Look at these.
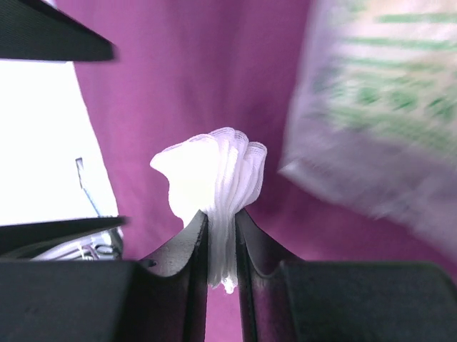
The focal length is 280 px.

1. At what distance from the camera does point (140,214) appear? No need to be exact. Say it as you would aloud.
Thirty-six centimetres.
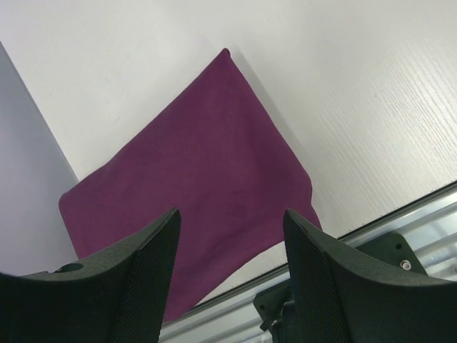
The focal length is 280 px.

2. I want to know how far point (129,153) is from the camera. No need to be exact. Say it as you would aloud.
Forty centimetres.
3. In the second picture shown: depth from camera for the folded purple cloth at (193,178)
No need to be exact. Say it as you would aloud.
Thirty-eight centimetres.
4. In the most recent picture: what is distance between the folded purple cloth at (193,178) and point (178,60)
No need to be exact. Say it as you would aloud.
Sixteen centimetres.
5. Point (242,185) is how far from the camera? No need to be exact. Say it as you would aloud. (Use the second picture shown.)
Thirty-five centimetres.
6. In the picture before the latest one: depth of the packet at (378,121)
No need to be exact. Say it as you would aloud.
Eight centimetres.
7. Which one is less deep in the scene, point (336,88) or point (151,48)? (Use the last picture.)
Point (336,88).
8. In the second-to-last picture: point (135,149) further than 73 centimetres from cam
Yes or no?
No.
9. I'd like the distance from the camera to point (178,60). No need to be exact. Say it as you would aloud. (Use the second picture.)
Thirty-seven centimetres.
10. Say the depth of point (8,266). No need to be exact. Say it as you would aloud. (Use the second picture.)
Thirty-four centimetres.
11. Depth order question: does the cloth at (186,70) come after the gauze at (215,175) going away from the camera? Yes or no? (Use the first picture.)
Yes.
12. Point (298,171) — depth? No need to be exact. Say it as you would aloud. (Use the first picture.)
Thirteen centimetres.
